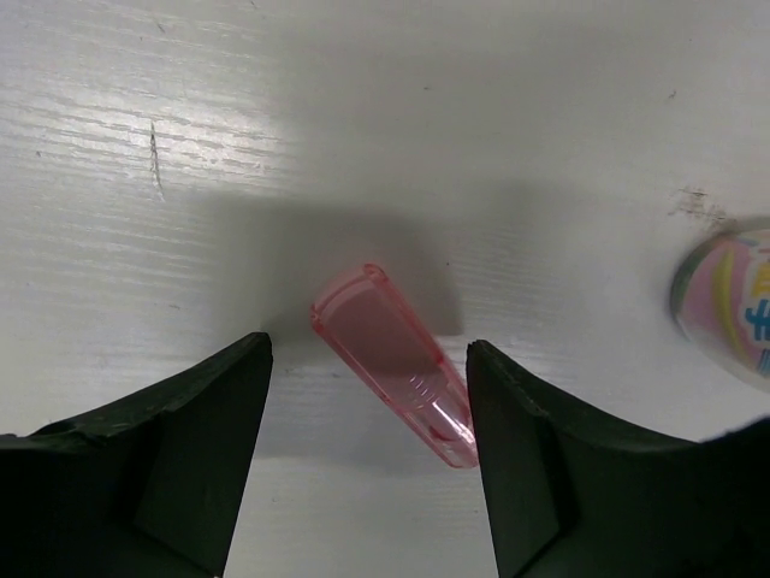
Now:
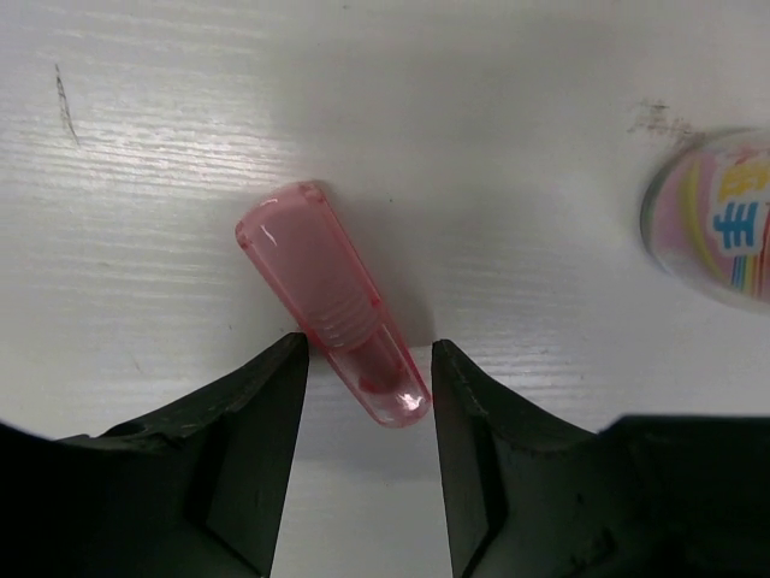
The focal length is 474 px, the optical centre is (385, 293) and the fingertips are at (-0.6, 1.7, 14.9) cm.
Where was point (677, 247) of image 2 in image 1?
[708, 327]
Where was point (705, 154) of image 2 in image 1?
[739, 245]
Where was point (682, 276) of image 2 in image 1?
[705, 349]
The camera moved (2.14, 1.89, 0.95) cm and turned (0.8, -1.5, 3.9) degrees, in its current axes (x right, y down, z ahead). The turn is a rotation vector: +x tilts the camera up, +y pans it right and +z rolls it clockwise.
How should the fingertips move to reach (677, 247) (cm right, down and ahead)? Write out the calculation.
Match in image 1: (708, 327)
Lens distortion: small
Without the rotation = (708, 327) rotated by (-0.8, 1.5, -3.9) degrees = (729, 311)
Parallax in y = 311 − 247 = 64 px
Pixels from centre = 311 − 293 = 18 px
Depth = (focal length × move down − pixels from centre × move ahead) / parallax = (474 × 1.89 − 18 × 0.95) / 64 = (895.86 − 17.1) / 64 = 878.76 / 64 = 13.7 cm
Right of the camera ≈ 8.6 cm
Down from the camera ≈ -1.3 cm
From the fingertips = (right, down, depth) − fingertips = (8.6, -1.3, 13.7) − (-0.6, 1.7, 14.9) = (9.2, -3.0, -1.2) cm
Would closing now pinch that exact spot? no
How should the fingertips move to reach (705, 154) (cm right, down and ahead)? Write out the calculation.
Match in image 1: (739, 245)
Lens distortion: small
Without the rotation = (739, 245) rotated by (-0.8, 1.5, -3.9) degrees = (754, 226)
Parallax in y = 226 − 154 = 72 px
Pixels from centre = 226 − 293 = -67 px
Depth = (focal length × move down − pixels from centre × move ahead) / parallax = (474 × 1.89 − (-67) × 0.95) / 72 = (895.86 − (-63.65)) / 72 = 959.51 / 72 = 13.3 cm
Right of the camera = (x − centre x) × depth / focal length = (705 − 385) × 13.3 / 474 = 9.0 cm
Down from the camera = (y − centre y) × depth / focal length = (154 − 293) × 13.3 / 474 = -3.9 cm
From the fingertips = (right, down, depth) − fingertips = (9.0, -3.9, 13.3) − (-0.6, 1.7, 14.9) = (9.6, -5.6, -1.6) cm
Would closing now pinch that exact spot? no
